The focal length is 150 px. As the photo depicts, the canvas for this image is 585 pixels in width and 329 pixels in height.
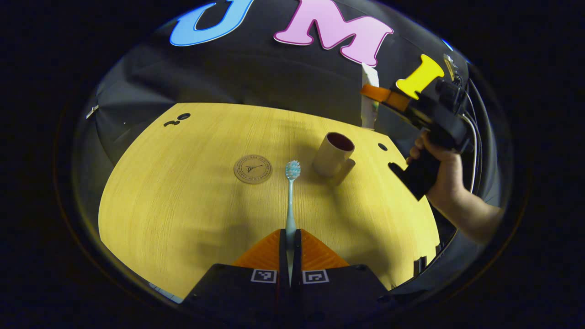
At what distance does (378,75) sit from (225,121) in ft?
1.971

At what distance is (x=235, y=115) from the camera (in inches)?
19.28

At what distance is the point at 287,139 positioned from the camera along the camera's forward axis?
46.1 centimetres

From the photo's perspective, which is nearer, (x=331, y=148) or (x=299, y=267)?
(x=299, y=267)

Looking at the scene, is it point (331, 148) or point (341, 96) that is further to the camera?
point (341, 96)

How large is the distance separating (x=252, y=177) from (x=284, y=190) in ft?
0.270

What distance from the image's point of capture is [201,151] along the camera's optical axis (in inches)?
13.29

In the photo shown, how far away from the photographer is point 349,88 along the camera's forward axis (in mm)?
444

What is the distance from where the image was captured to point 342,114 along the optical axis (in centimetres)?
56.5

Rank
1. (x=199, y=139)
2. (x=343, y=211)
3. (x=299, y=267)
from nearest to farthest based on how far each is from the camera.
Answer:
(x=299, y=267)
(x=343, y=211)
(x=199, y=139)

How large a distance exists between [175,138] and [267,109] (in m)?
0.388

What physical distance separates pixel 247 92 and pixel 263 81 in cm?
8.3

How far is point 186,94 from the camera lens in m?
0.408

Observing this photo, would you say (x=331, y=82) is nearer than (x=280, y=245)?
No

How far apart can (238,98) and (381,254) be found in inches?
28.65

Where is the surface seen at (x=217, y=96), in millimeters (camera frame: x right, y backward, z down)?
(-295, -461, -319)

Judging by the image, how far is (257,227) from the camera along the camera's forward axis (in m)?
0.248

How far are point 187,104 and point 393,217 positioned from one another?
36.05 inches

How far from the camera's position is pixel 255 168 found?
34.4 cm

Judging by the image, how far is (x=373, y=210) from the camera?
13.04 inches

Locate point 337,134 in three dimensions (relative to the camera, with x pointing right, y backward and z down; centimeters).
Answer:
(12.1, -36.3, -9.9)

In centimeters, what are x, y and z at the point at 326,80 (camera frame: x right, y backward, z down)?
(12.4, -42.5, -35.2)

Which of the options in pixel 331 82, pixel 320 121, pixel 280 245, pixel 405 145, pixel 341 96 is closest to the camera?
pixel 280 245
